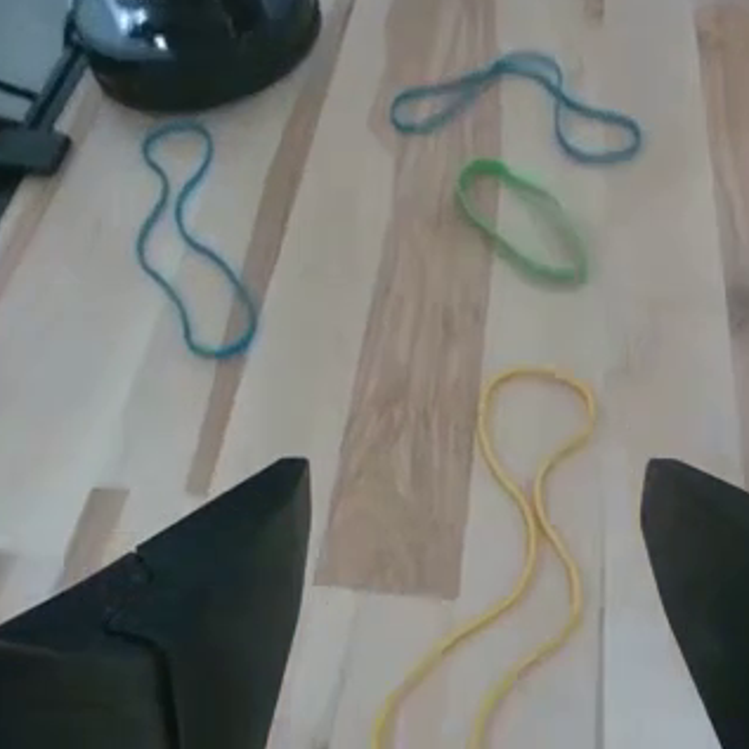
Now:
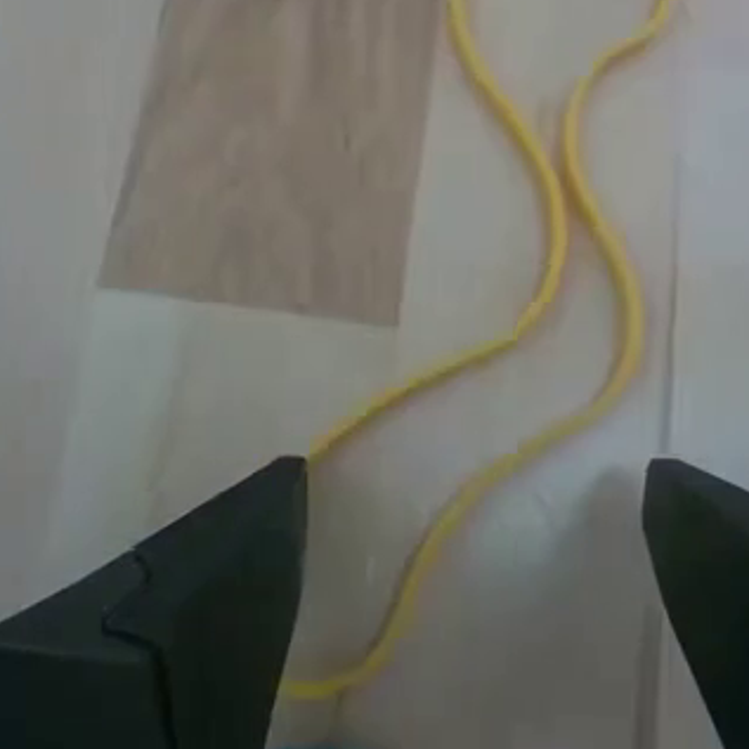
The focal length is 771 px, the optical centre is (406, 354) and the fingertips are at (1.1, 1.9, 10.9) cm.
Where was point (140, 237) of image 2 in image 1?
[334, 558]
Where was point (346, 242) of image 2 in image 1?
[431, 557]
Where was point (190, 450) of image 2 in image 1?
[357, 672]
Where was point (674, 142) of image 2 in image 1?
[596, 493]
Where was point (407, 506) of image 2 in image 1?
[464, 703]
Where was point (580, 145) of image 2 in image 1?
[542, 499]
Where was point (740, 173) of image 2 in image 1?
[634, 507]
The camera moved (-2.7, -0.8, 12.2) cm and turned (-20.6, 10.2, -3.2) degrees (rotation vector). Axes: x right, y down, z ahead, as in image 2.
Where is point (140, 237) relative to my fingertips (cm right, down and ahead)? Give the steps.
Match in image 1: (334, 558)
Lens distortion: small
With the camera's turn undone = (334, 558) rotated by (20.6, -10.2, 3.2) degrees = (191, 269)
Parallax in x = 191 − 140 = 51 px
Pixels from centre = 191 − 406 = -215 px
Depth = (focal length × move right − pixels from centre × move ahead) / parallax = (771 × (-2.7) − (-215) × 12.2) / 51 = (-2081.7 − (-2623)) / 51 = 541.3 / 51 = 10.6 cm
Right of the camera = (x − centre x) × depth / focal length = (140 − 406) × 10.6 / 771 = -3.7 cm
Down from the camera = (y − centre y) × depth / focal length = (237 − 354) × 10.6 / 771 = -1.6 cm
Offset = (right, down, depth) − fingertips = (-3.7, -1.6, 10.6) − (1.1, 1.9, 10.9) = (-4.8, -3.5, -0.3) cm
Between the fingers? no
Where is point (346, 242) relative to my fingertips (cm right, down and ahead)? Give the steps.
Match in image 1: (431, 557)
Lens distortion: small
With the camera's turn undone = (431, 557) rotated by (20.6, -10.2, 3.2) degrees = (289, 272)
Parallax in x = 289 − 346 = -57 px
Pixels from centre = 289 − 406 = -117 px
Depth = (focal length × move right − pixels from centre × move ahead) / parallax = (771 × (-2.7) − (-117) × 12.2) / (-57) = (-2081.7 − (-1427.4)) / (-57) = -654.3 / (-57) = 11.5 cm
Right of the camera = (x − centre x) × depth / focal length = (346 − 406) × 11.5 / 771 = -0.9 cm
Down from the camera = (y − centre y) × depth / focal length = (242 − 354) × 11.5 / 771 = -1.7 cm
Offset = (right, down, depth) − fingertips = (-0.9, -1.7, 11.5) − (1.1, 1.9, 10.9) = (-2.0, -3.6, 0.6) cm
Between the fingers? no
